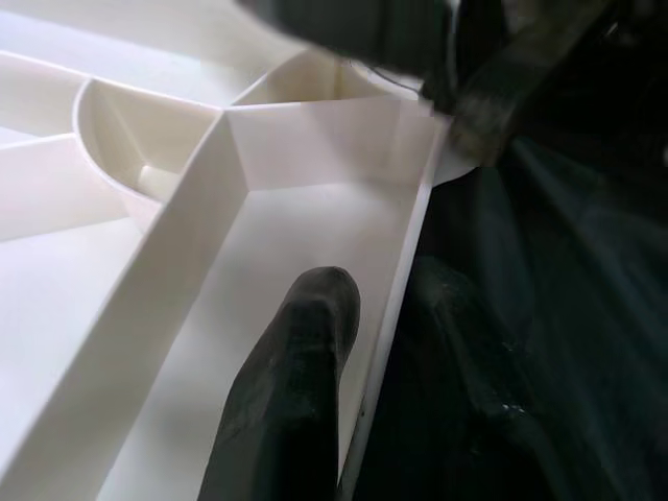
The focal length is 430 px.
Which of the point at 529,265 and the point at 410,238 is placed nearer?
the point at 410,238

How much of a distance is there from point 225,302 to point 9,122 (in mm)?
110

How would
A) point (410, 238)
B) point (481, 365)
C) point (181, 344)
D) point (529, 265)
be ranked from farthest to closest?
1. point (529, 265)
2. point (181, 344)
3. point (410, 238)
4. point (481, 365)

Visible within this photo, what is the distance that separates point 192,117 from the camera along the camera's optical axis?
13.4 centimetres

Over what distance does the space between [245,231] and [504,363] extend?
0.105 metres

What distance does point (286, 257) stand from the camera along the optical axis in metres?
0.141

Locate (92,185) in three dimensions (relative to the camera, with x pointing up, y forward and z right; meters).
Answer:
(0.021, 0.137, -0.079)

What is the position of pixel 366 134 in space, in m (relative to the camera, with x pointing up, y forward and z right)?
(0.038, 0.139, 0.010)

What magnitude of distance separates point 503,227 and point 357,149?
64mm

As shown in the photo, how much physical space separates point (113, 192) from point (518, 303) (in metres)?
0.144

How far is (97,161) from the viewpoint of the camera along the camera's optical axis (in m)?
0.131

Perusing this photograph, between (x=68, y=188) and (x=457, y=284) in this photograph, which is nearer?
(x=457, y=284)

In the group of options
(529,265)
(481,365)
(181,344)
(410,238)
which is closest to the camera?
(481,365)

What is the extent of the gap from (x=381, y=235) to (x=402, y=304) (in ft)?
0.213

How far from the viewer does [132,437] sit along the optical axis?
114 millimetres

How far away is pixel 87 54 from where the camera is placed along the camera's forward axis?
0.187 meters

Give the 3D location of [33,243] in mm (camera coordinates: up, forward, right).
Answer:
(1, 140, -101)

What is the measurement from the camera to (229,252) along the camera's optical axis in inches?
5.68

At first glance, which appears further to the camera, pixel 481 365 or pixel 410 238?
pixel 410 238

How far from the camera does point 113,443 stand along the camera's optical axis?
10.9 centimetres

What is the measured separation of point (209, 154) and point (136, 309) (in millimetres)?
49

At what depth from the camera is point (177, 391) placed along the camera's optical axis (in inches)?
4.72

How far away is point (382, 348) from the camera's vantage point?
0.239ft
